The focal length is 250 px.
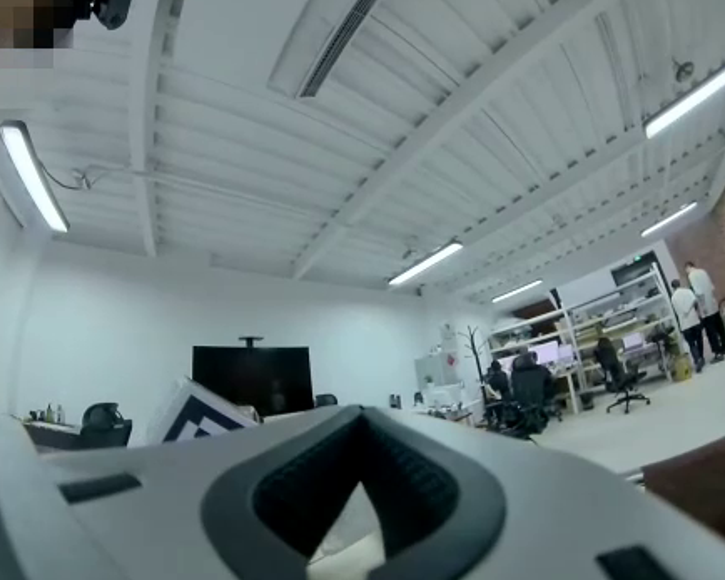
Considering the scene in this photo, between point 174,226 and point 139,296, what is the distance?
0.91 m

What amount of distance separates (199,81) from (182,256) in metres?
2.19

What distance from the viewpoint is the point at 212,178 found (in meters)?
1.89

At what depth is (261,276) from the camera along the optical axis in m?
3.15

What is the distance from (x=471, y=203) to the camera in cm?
266.8

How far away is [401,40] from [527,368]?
3207 millimetres

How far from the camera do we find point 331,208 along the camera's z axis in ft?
8.22

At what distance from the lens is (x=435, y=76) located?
1.30 meters

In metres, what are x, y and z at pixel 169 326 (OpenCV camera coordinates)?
(-2.158, 0.435, 2.434)

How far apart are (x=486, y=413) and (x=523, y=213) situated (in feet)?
8.03

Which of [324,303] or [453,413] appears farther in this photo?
[324,303]

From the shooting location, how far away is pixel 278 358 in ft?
8.73

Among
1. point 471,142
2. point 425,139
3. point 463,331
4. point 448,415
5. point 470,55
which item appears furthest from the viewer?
point 463,331

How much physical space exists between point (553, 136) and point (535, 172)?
0.50m

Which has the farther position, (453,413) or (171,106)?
(453,413)

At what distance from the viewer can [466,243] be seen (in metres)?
3.26

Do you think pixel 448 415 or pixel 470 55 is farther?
pixel 448 415

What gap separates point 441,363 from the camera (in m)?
3.44

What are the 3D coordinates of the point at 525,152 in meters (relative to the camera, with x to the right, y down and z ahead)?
(1.557, -1.293, 1.956)

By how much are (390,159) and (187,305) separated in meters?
2.67

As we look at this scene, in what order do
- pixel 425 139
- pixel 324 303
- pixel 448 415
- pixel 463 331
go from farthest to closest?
pixel 463 331 > pixel 324 303 > pixel 448 415 > pixel 425 139

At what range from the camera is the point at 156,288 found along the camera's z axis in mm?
2464

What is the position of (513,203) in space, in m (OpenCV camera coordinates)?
(1.852, -1.048, 2.701)
